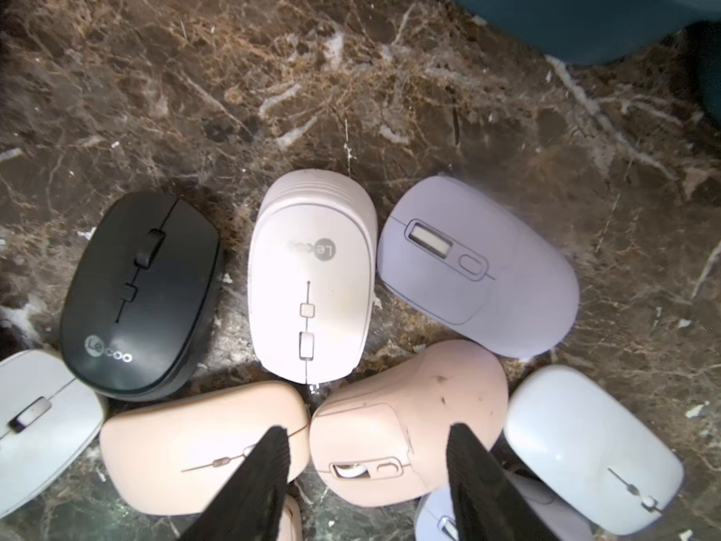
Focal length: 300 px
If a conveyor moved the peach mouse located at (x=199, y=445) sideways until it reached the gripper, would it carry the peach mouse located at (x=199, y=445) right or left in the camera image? right
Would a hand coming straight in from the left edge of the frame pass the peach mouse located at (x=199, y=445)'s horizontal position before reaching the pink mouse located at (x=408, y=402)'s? yes
